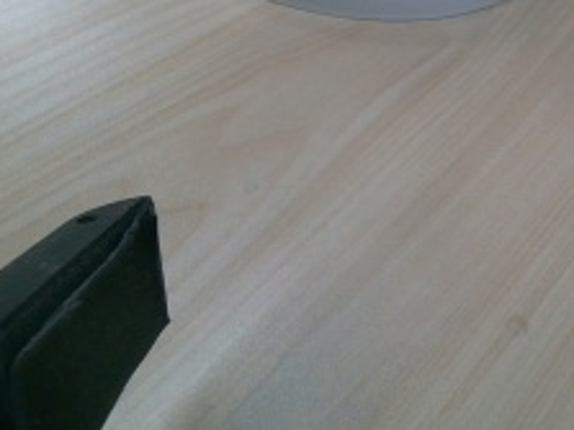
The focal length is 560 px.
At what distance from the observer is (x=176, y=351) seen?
14.6cm

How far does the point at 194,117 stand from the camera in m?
0.183

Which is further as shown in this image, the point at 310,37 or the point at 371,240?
the point at 310,37

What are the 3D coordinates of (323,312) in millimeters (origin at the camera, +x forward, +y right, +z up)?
(152, 10, -26)

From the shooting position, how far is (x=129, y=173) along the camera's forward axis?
0.172 meters

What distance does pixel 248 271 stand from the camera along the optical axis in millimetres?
157

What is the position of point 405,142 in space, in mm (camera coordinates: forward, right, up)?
(182, 40, 24)

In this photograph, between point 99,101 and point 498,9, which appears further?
point 498,9

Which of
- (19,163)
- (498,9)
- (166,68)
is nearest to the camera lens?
(19,163)

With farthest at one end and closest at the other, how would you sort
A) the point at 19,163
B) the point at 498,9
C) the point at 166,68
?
the point at 498,9, the point at 166,68, the point at 19,163

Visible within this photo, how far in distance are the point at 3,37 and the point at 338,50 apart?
112 mm

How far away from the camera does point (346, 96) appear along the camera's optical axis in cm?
19.1

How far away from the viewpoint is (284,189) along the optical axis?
0.171 metres

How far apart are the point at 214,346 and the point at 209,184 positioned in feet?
0.160

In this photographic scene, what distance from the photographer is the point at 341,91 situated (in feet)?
0.631

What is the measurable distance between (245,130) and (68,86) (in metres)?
0.058

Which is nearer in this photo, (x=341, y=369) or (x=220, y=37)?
(x=341, y=369)

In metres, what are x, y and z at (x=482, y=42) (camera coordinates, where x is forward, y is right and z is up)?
(0.210, 0.077, 0.068)

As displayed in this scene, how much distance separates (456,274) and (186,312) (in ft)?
0.247

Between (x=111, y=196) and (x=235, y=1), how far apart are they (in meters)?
0.093

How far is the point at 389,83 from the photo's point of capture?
195mm

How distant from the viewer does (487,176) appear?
177 millimetres

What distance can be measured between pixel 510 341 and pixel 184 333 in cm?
8.7
